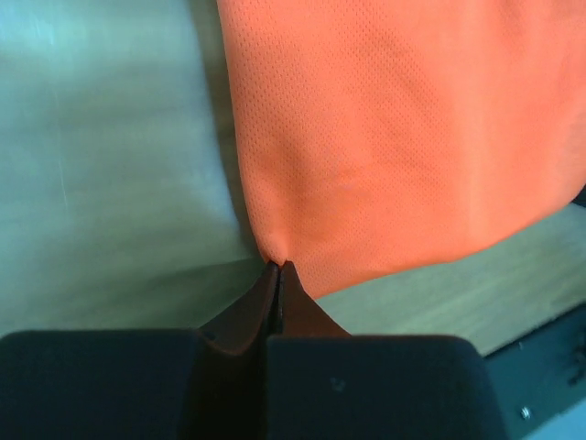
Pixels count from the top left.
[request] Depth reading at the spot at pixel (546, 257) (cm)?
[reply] Approximately 25.5 cm.
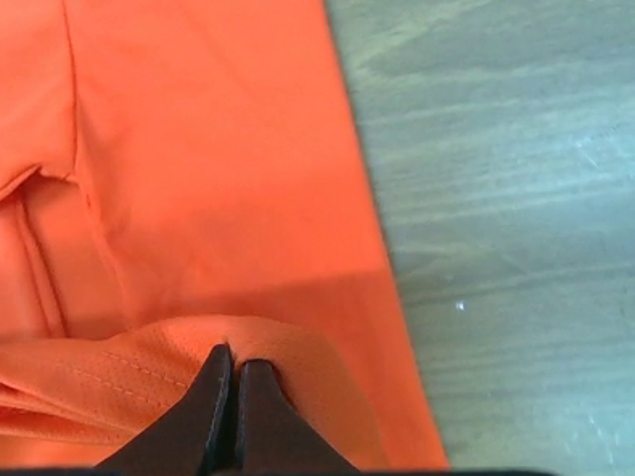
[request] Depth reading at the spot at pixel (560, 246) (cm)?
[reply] Approximately 22.8 cm.
